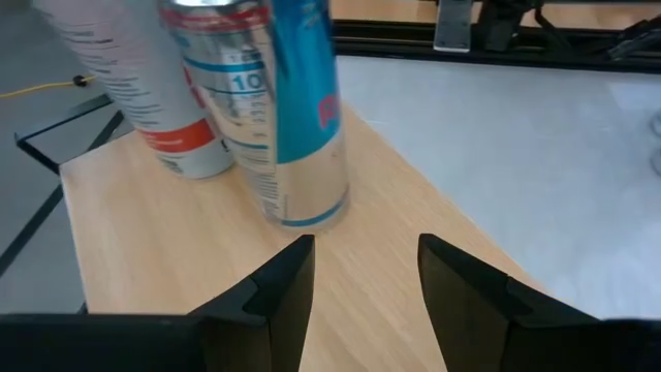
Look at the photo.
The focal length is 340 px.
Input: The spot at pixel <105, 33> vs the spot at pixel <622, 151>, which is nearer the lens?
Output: the spot at pixel <105, 33>
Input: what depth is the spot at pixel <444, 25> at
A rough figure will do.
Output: approx. 51 centimetres
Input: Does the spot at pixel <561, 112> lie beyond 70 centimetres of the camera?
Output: no
